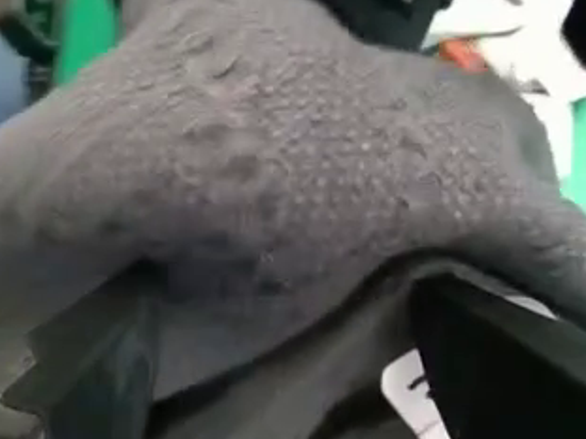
1. How distant is pixel 21,12 from pixel 240,159? Give it in m.
0.364
2. distance from pixel 270,210 to pixel 183,210? Give it in m.
0.013
3. What's the range from the camera to pixel 264,309? Give it in m.
0.106
4. Can you tell if pixel 183,210 is more than 0.039 meters away from the camera? Answer yes or no.
yes
5. What is the distance between the camera and pixel 91,215? Give it in m.
0.093
6. the depth at pixel 270,210? Give it in m.
0.091
